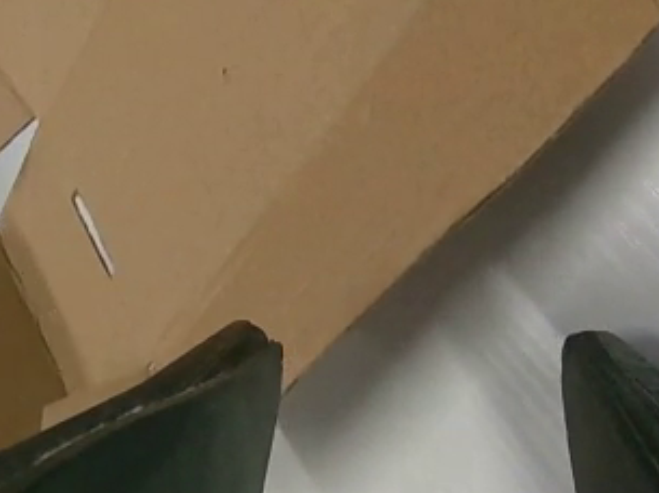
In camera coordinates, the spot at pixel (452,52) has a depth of 15.6 centimetres.
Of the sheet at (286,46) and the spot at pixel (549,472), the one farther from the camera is the sheet at (286,46).
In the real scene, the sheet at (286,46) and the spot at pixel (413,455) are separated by 10.1 centimetres, point to point.
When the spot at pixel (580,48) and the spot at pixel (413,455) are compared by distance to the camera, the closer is the spot at pixel (580,48).
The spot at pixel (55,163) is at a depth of 29.4 centimetres.
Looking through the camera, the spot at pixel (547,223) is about 15.6 centimetres away.
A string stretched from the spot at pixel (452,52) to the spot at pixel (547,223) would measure 3.6 centimetres.
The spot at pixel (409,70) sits 16.6 centimetres from the camera.
